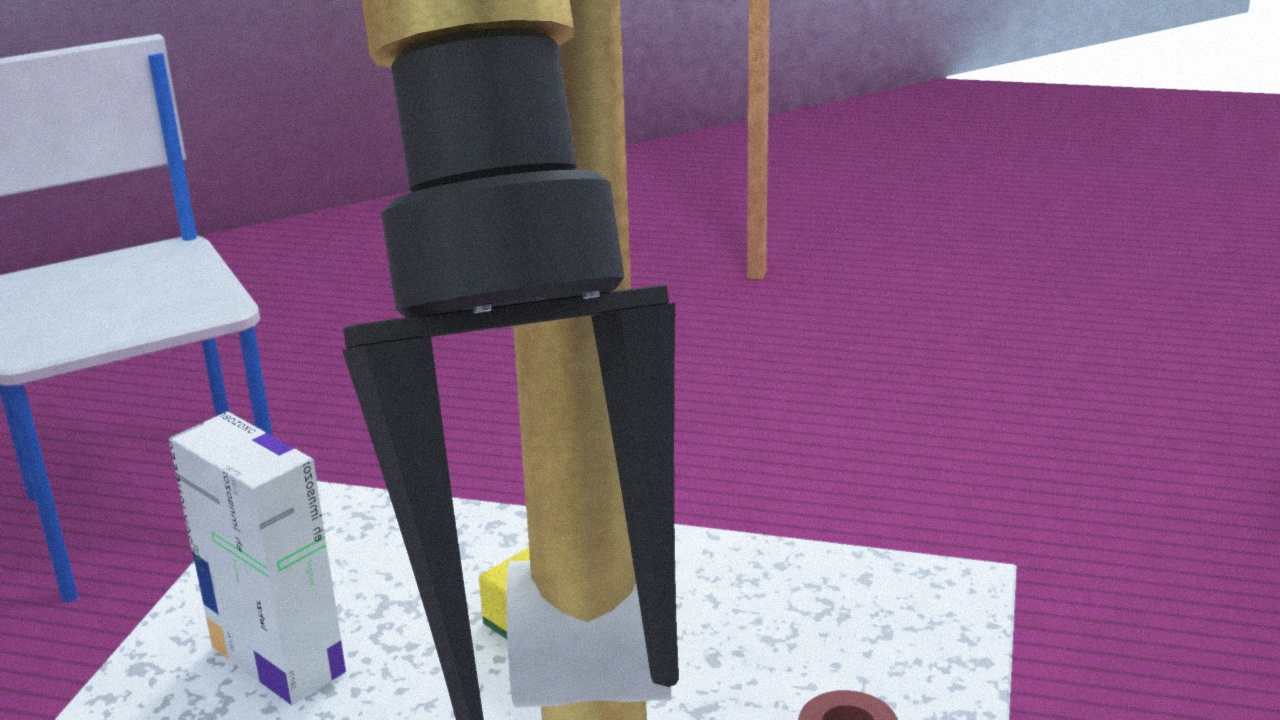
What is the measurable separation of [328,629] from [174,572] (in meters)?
1.831

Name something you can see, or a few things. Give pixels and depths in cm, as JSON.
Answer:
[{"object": "box", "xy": [260, 554], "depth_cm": 87.9}]

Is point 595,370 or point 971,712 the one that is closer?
point 595,370

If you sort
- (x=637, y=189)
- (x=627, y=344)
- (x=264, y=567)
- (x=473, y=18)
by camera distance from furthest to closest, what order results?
(x=637, y=189), (x=264, y=567), (x=627, y=344), (x=473, y=18)

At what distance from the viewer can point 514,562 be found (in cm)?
78.6

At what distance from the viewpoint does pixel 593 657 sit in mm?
746

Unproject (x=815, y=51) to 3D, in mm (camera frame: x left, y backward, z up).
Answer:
(-571, -4783, 1004)

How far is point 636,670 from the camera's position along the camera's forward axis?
0.749 metres

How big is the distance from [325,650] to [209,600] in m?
0.087

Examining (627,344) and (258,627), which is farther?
(258,627)

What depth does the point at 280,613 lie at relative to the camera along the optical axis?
89.9 cm

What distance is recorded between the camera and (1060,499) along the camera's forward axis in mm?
2762

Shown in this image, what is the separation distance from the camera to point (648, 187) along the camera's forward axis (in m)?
4.250

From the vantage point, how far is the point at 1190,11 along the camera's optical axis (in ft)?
18.227

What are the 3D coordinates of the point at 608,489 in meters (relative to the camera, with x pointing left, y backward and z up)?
(0.016, -0.723, -0.064)

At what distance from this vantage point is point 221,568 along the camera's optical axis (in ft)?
3.036

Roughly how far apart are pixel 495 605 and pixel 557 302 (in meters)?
0.588

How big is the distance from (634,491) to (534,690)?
1.144 feet
